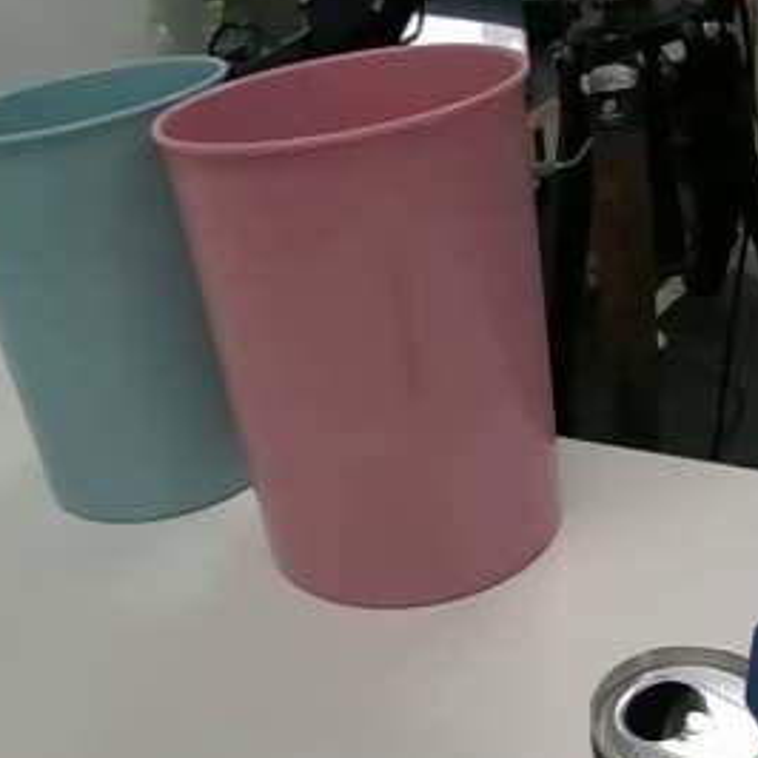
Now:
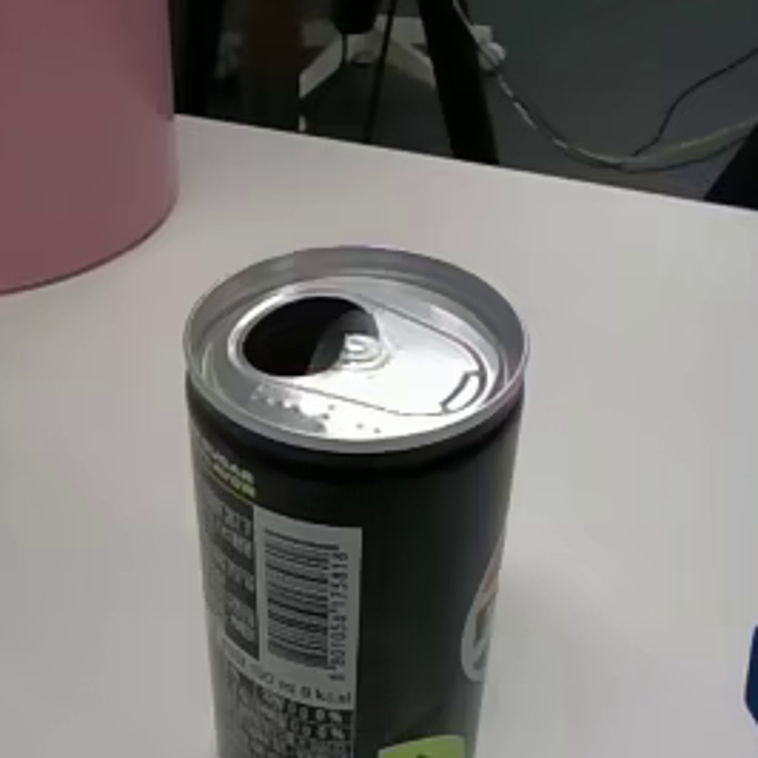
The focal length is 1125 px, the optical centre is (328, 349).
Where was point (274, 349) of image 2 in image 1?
[644, 720]
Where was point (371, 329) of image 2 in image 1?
[703, 707]
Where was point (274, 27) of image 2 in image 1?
[631, 315]
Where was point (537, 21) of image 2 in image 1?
out of view
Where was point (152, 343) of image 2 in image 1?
[550, 647]
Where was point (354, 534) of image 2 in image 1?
out of view
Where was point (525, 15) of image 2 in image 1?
out of view
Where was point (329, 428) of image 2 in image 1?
out of view
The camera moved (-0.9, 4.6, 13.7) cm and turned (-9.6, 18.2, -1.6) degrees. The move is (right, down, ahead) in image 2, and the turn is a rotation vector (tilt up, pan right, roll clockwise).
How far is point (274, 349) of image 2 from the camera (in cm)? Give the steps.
Match in image 1: (644, 720)
Lens distortion: small
Corrected for the turn = (644, 720) rotated by (9.6, -18.2, 1.6) degrees = (266, 513)
Shift in y = 513 - 349 = 164 px
Pixels from centre = 513 - 349 = 164 px
Depth = (focal length * move down - pixels from centre * move ahead) / shift = (1125 * 4.6 - 164 * 13.7) / 164 = (5175 - 2246.8) / 164 = 2928.2 / 164 = 17.9 cm
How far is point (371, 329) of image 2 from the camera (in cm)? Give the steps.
Match in image 1: (703, 707)
Lens distortion: small
Corrected for the turn = (703, 707) rotated by (9.6, -18.2, 1.6) degrees = (319, 499)
Shift in y = 499 - 329 = 170 px
Pixels from centre = 499 - 349 = 150 px
Depth = (focal length * move down - pixels from centre * move ahead) / shift = (1125 * 4.6 - 150 * 13.7) / 170 = (5175 - 2055) / 170 = 3120 / 170 = 18.4 cm
